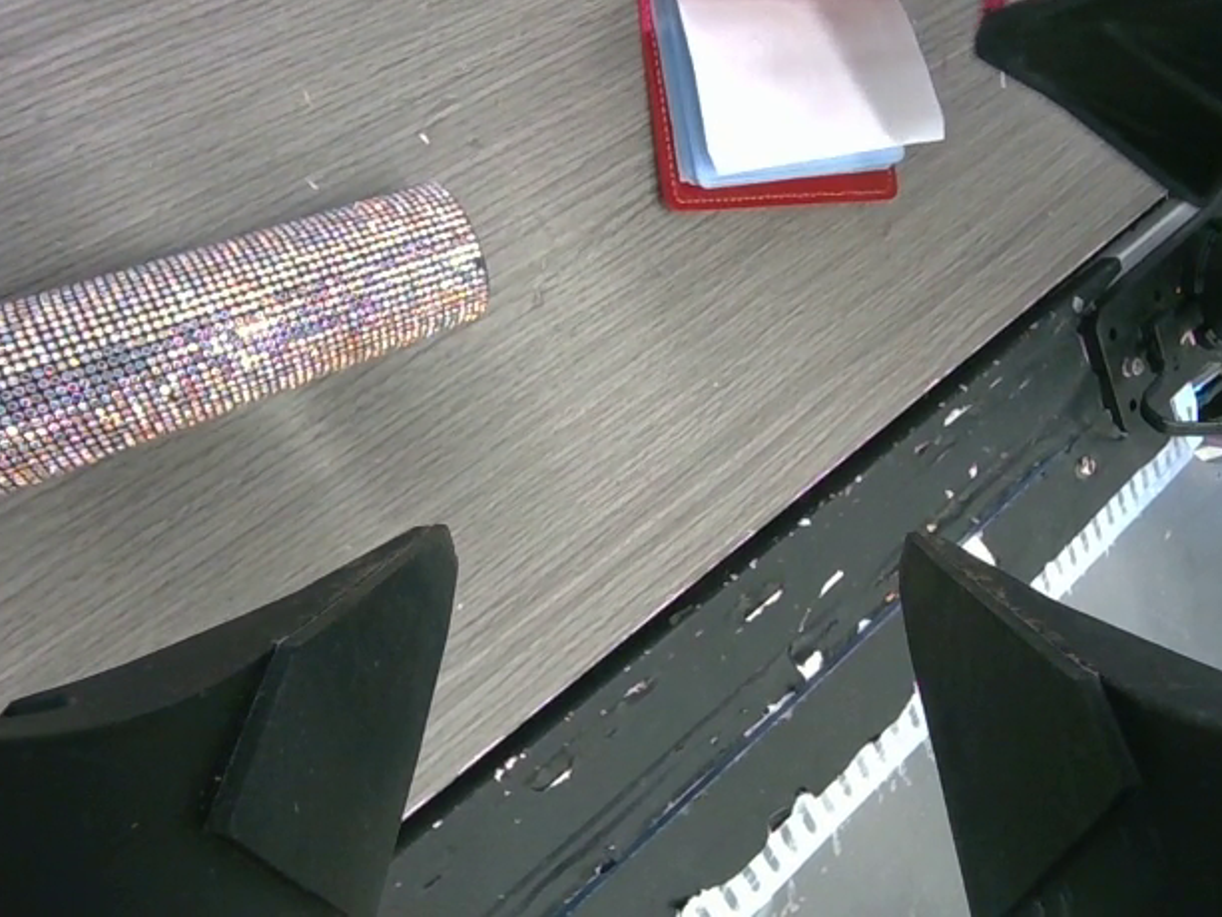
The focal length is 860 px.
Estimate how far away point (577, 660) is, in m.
0.291
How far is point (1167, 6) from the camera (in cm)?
20.9
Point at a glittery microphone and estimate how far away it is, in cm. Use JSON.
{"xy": [4, 393], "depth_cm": 17.3}
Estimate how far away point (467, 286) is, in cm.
22.4
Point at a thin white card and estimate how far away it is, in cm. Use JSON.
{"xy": [816, 90], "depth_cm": 29.8}
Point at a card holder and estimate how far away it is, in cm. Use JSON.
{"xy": [846, 188], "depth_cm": 31.8}
